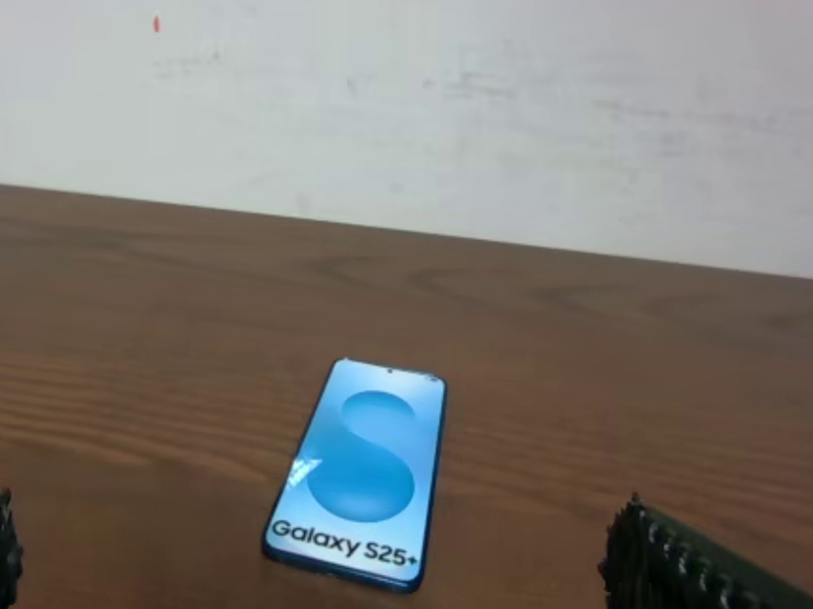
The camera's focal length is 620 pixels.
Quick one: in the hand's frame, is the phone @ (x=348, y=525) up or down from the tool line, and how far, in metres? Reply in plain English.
In the tool frame, the vertical correction needed to align with the phone @ (x=348, y=525) is 0.144 metres down.
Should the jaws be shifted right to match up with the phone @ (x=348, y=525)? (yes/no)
Yes.
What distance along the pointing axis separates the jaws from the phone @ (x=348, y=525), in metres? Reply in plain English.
Depth-wise, along the approach, the phone @ (x=348, y=525) lies in front of the fingers by 0.148 metres.
